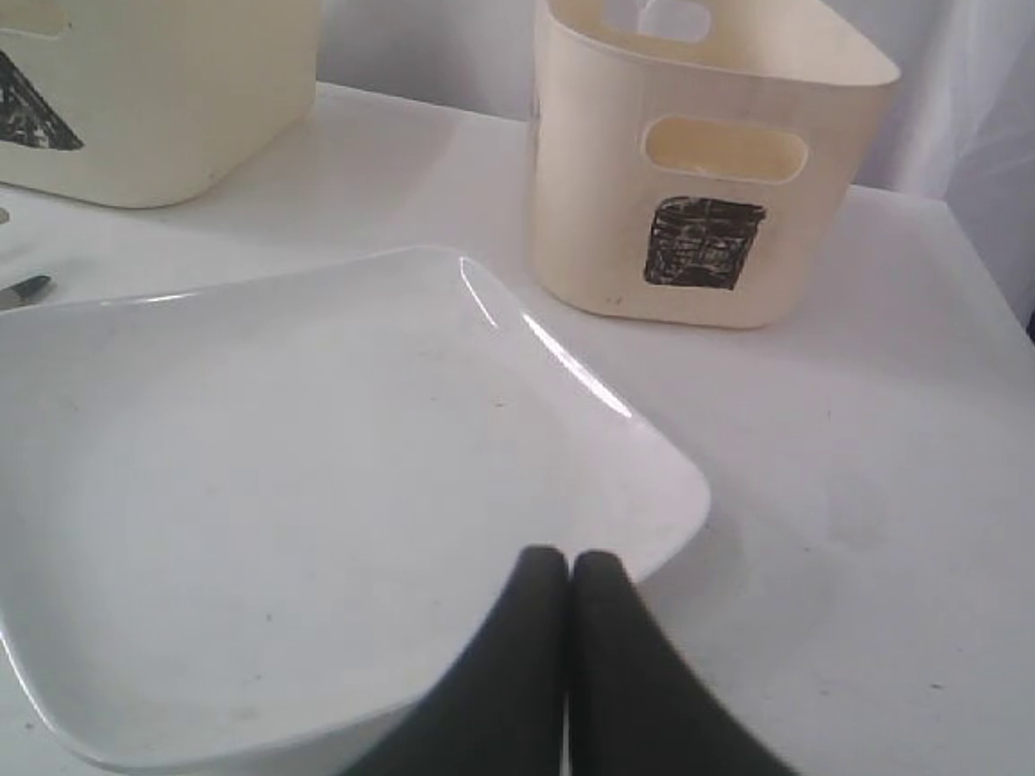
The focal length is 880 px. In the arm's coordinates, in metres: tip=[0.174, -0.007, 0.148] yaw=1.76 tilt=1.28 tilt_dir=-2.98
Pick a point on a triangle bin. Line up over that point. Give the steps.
Triangle bin: at (144, 86)
Where the gripper would land: below the picture
Offset right in the picture ≈ -0.208 m
Offset up in the picture ≈ 0.378 m
Picture right, in the arm's axes = (cos(yaw), sin(yaw)) = (cos(1.76), sin(1.76)) = (-0.188, 0.982)
Picture up, in the arm's axes = (-sin(yaw), cos(yaw)) = (-0.982, -0.188)
Move = offset right · picture right + offset up · picture up = -0.208 · (-0.188, 0.982) + 0.378 · (-0.982, -0.188) = (-0.332, -0.275) m
New position = tip + move = (0.174, -0.007) + (-0.332, -0.275) = (-0.158, -0.282) m
Length of the move = √((-0.332)² + (-0.275)²) = 0.431 m
Lined up already (within 0.02 m)? 0.431 ≥ 0.02, so no
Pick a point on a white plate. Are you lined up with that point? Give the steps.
White plate: at (289, 482)
Where the gripper would land: below the picture
Offset right in the picture ≈ -0.095 m
Offset up in the picture ≈ 0.184 m
Picture right, in the arm's axes = (cos(yaw), sin(yaw)) = (cos(1.76), sin(1.76)) = (-0.188, 0.982)
Picture up, in the arm's axes = (-sin(yaw), cos(yaw)) = (-0.982, -0.188)
Move = offset right · picture right + offset up · picture up = -0.095 · (-0.188, 0.982) + 0.184 · (-0.982, -0.188) = (-0.163, -0.128) m
New position = tip + move = (0.174, -0.007) + (-0.163, -0.128) = (0.011, -0.135) m
Length of the move = √((-0.163)² + (-0.128)²) = 0.207 m
Lined up (within 0.02 m)? 0.207 ≥ 0.02, so no
